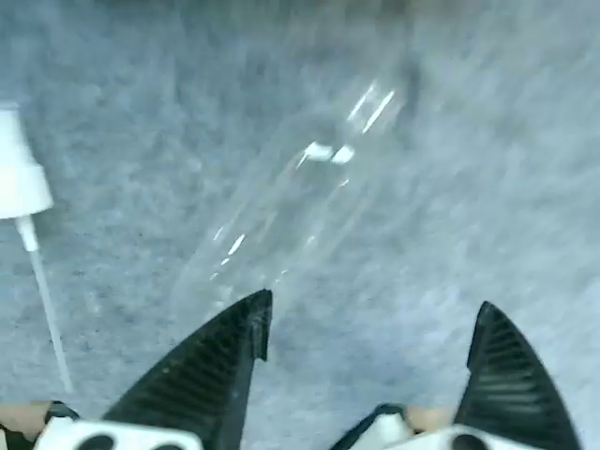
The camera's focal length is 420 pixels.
Range to the bottle seen at (295, 212)?

174 mm

Q: distance between the spot at (494, 341) and the bottle seen at (295, 212)?

93 mm

Where along the depth axis is the spot at (489, 202), counting from the camera?

170 mm

Which is farther out, the spot at (400, 197) or the spot at (494, 341)?

the spot at (400, 197)

